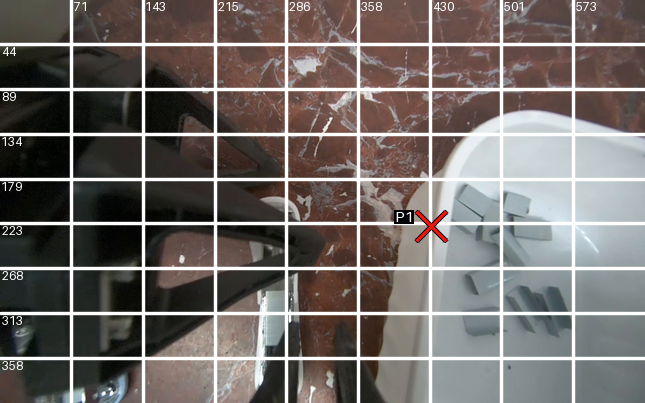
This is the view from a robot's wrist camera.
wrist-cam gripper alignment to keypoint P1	right: 0.050 m / up: 0.036 m
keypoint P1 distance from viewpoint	0.095 m
